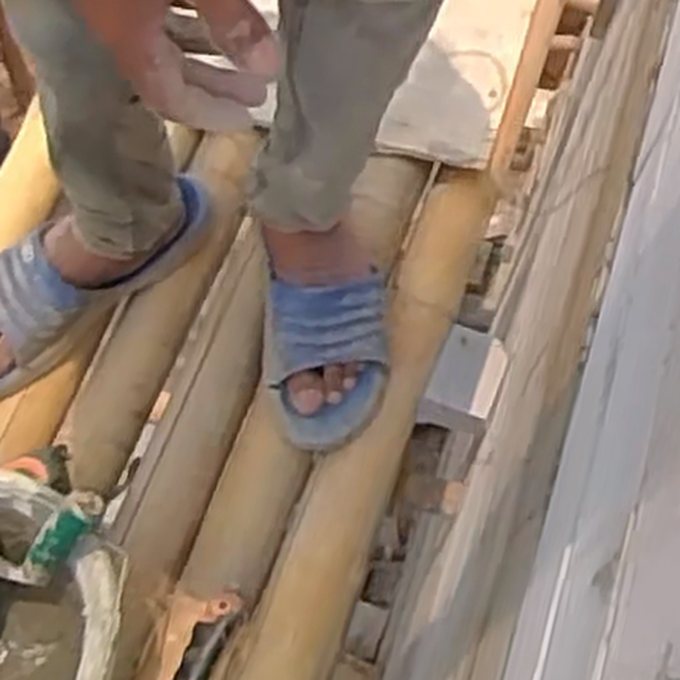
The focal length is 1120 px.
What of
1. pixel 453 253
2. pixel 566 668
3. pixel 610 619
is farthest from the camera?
pixel 453 253

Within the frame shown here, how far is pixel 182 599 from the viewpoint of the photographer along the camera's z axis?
0.964 meters

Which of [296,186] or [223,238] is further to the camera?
[223,238]

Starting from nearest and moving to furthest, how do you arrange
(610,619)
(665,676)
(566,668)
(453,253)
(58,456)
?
(665,676), (610,619), (566,668), (58,456), (453,253)

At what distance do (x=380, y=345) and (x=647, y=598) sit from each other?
1.493 feet

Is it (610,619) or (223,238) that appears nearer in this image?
(610,619)

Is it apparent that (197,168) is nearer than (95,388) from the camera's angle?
No

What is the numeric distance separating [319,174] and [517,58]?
0.381 meters

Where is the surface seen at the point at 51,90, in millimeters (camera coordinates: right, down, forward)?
(-208, -179, 796)

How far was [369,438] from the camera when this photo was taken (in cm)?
102.9

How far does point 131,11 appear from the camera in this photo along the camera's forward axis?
457 mm

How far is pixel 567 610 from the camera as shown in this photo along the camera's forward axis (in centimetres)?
79.7

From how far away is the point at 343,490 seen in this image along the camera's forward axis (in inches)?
39.75

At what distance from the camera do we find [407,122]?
111.8cm

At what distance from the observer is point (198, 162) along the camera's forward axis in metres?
1.149

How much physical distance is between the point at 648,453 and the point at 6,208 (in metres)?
0.680

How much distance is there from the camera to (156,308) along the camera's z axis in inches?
41.66

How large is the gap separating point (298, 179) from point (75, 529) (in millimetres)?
320

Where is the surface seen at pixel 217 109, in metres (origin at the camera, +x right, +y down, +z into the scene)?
(-0.058, -0.109, 0.524)

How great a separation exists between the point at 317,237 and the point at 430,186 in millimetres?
182

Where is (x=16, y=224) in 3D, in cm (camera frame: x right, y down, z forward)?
(-31.3, -11.2, 107.8)

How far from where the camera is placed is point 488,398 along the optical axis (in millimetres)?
2503

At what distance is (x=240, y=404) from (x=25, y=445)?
0.647ft
